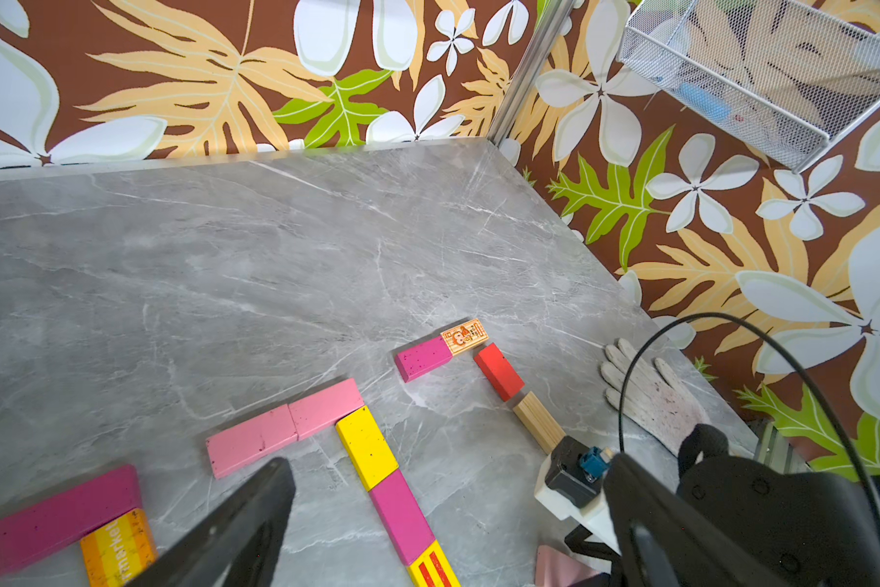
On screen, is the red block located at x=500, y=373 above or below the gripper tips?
above
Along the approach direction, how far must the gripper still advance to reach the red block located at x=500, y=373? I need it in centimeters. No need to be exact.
24
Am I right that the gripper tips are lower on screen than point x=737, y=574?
no
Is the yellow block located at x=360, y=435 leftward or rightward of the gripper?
left
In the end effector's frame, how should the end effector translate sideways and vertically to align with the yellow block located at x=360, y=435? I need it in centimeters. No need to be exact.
8 left; 15 down
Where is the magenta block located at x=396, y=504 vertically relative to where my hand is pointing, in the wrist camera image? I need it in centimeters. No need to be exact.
19 down
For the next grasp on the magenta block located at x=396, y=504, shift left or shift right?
left
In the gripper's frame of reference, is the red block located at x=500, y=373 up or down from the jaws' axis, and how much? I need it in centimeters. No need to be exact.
17 down
